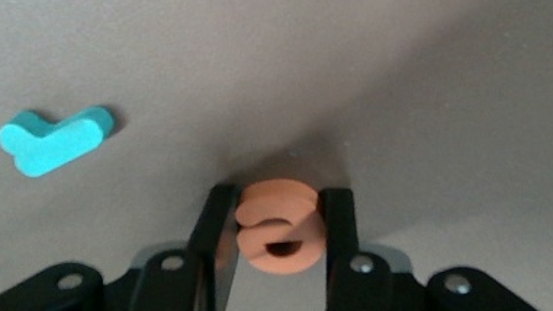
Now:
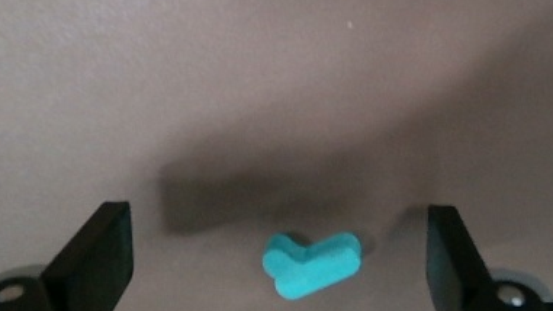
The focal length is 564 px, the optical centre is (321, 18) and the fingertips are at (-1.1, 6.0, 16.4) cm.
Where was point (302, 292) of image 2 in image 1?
[45, 170]
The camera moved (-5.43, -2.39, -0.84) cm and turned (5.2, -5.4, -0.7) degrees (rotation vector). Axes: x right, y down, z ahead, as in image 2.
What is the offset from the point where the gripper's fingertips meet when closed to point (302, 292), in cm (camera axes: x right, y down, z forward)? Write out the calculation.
Same point in image 1: (45, 170)
Lens distortion: small
Without the rotation = (45, 170) rotated by (-5.2, 5.4, 0.7) degrees = (99, 216)
Disparity in x = 99 - 302 = -203 px
Pixels from centre = 99 - 321 = -222 px
Depth = (focal length × move right - pixels from centre × move ahead) / disparity = (564 × (-5.43) - (-222) × (-0.84)) / (-203) = (-3062.52 - 186.48) / (-203) = -3249 / (-203) = 16.0 cm
Right of the camera = (x - centre x) × depth / focal length = (302 - 321) × 16.0 / 564 = -0.5 cm
Down from the camera = (y - centre y) × depth / focal length = (292 - 18) × 16.0 / 564 = 7.8 cm
Offset = (right, down, depth) - fingertips = (-0.5, 7.8, 16.0) - (-1.1, 6.0, 16.4) = (0.6, 1.8, -0.4) cm
Between the fingers? no
